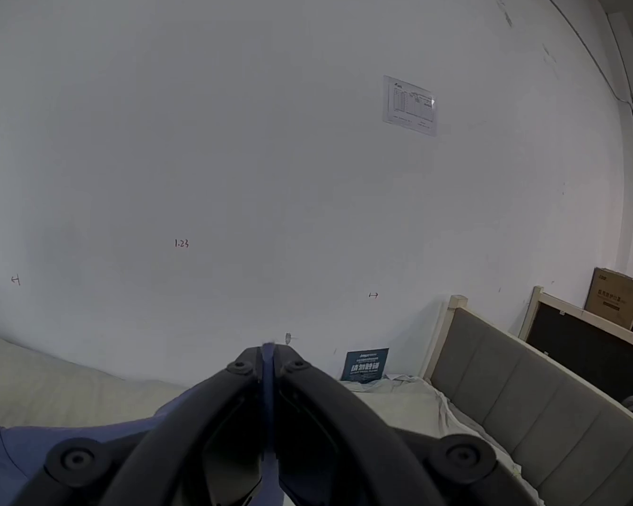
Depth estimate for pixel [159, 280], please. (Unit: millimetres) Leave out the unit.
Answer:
672
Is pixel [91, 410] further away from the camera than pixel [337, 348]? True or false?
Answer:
False
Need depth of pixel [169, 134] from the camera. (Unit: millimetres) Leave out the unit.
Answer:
589
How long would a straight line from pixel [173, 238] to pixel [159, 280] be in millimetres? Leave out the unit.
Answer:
133
